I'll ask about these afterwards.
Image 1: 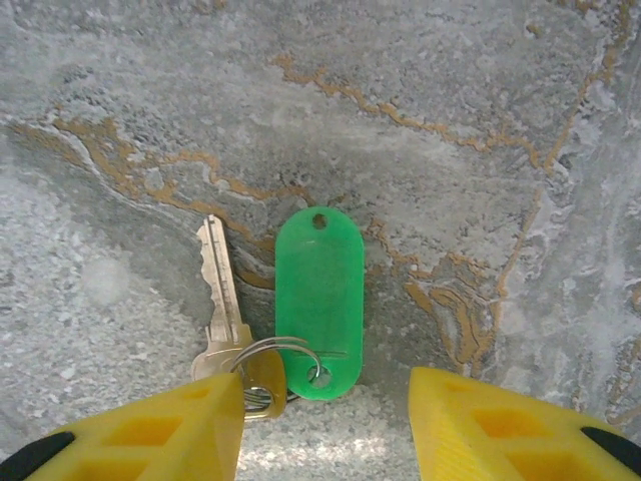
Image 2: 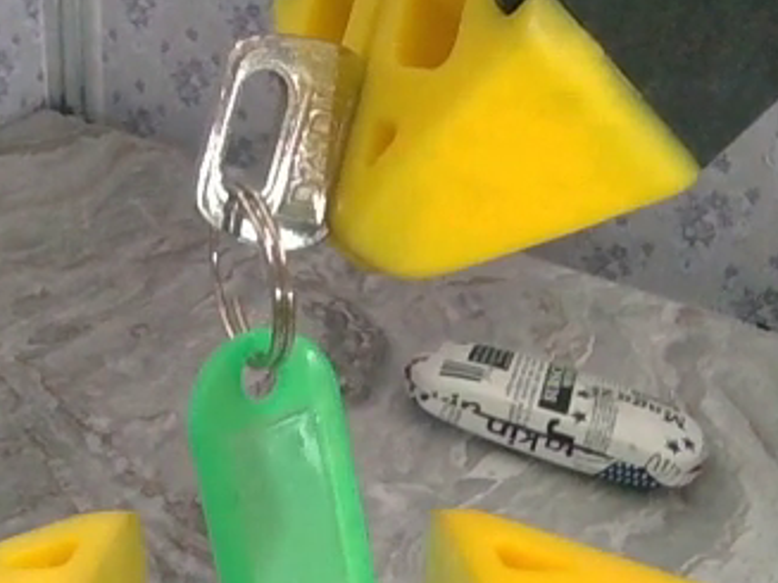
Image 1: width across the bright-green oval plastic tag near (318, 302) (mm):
22
